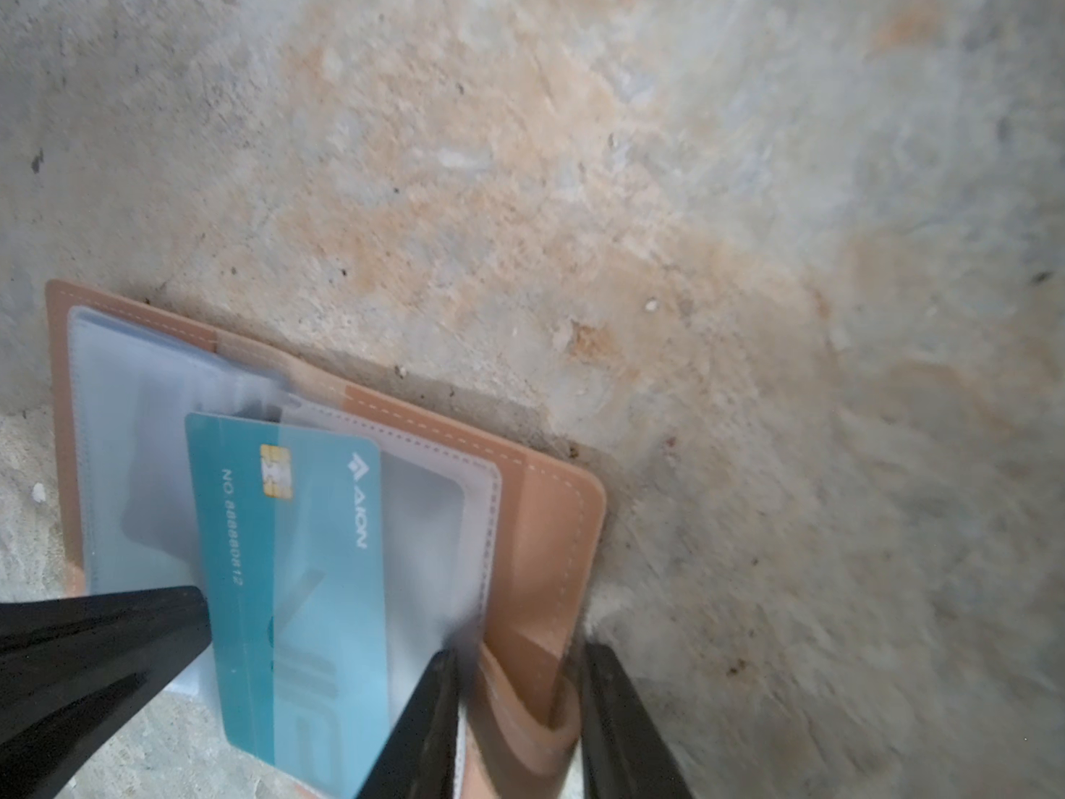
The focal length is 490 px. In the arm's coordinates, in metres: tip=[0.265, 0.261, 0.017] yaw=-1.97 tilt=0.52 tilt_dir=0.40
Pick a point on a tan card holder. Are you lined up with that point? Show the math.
Tan card holder: pixel (526, 716)
Where the gripper would land: (530, 660)
Error right in the image ≈ 0.001 m
Error up in the image ≈ -0.009 m
Image right, in the arm's axes = (cos(yaw), sin(yaw)) = (cos(-1.97), sin(-1.97)) = (-0.389, -0.921)
Image up, in the arm's axes = (-sin(yaw), cos(yaw)) = (0.921, -0.389)
Move = error right × image right + error up × image up = 0.001 × (-0.389, -0.921) + (-0.009) × (0.921, -0.389) = (-0.009, 0.003) m
New position = tip + move = (0.265, 0.261) + (-0.009, 0.003) = (0.256, 0.264) m
Distance to move = √((-0.009)² + 0.003²) = 0.009 m
Lined up (within 0.02 m)? 0.009 < 0.02, so yes
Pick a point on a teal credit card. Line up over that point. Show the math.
Teal credit card: pixel (285, 483)
Where the gripper would land: (530, 660)
Error right in the image ≈ -0.060 m
Error up in the image ≈ 0.028 m
Image right, in the arm's axes = (cos(yaw), sin(yaw)) = (cos(-1.97), sin(-1.97)) = (-0.389, -0.921)
Image up, in the arm's axes = (-sin(yaw), cos(yaw)) = (0.921, -0.389)
Move = error right × image right + error up × image up = -0.060 × (-0.389, -0.921) + 0.028 × (0.921, -0.389) = (0.049, 0.044) m
New position = tip + move = (0.265, 0.261) + (0.049, 0.044) = (0.314, 0.305) m
Distance to move = √(0.049² + 0.044²) = 0.066 m
Lined up before the move (within 0.02 m)? 0.066 ≥ 0.02, so no
